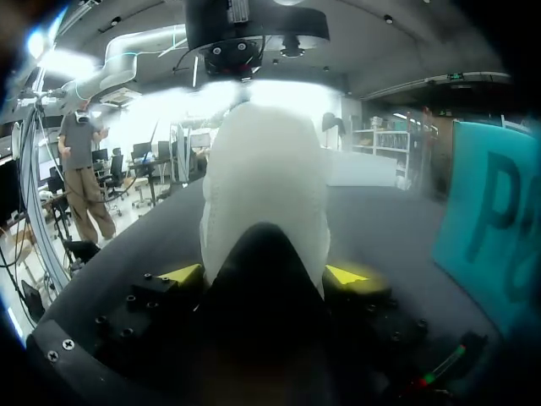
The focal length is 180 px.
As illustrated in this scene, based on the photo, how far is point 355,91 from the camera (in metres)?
3.539

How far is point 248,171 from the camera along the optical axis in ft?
0.286

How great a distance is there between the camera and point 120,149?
277.8 centimetres

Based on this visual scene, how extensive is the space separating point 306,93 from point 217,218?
4913mm

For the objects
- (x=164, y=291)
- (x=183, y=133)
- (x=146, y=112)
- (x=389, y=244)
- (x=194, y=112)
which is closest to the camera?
(x=164, y=291)

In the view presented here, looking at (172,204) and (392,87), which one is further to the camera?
(392,87)

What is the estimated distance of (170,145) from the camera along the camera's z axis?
185.8cm

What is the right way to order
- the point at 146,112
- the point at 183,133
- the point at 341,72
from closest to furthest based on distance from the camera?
the point at 183,133, the point at 341,72, the point at 146,112

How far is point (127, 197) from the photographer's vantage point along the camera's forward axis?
9.905 feet

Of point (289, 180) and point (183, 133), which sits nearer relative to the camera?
point (289, 180)

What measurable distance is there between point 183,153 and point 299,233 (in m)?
2.278

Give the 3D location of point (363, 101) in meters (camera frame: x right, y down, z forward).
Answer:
(2.726, -2.868, 3.789)

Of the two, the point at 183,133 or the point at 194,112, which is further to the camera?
the point at 183,133

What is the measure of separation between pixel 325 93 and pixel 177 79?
3907 mm

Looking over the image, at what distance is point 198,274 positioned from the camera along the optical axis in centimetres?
10.0

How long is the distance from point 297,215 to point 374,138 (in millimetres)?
4559

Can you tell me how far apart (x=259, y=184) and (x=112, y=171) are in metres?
4.043

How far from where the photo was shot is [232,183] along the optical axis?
0.291 feet

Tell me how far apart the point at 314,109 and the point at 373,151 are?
189.2cm

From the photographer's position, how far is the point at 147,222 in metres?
0.235

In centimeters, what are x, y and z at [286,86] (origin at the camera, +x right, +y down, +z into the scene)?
(54.2, -301.3, 379.5)

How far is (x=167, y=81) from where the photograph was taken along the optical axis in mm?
3342

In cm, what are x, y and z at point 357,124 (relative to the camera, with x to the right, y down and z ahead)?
(263.8, -228.1, 418.7)
